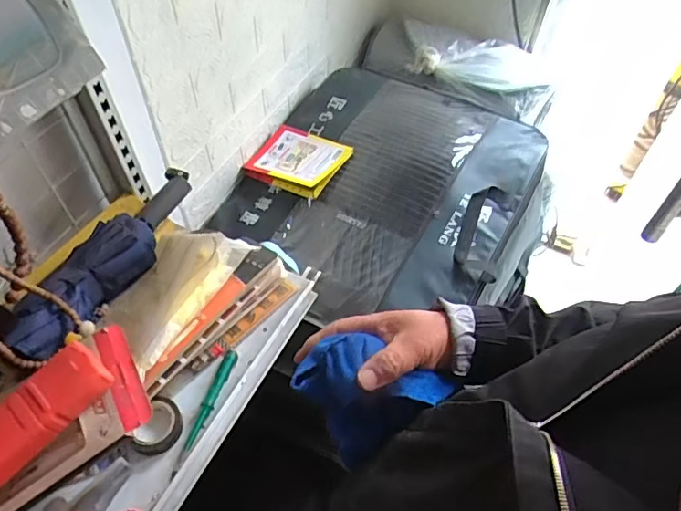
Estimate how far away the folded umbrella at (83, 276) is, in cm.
69.7
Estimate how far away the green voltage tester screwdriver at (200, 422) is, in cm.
62.6
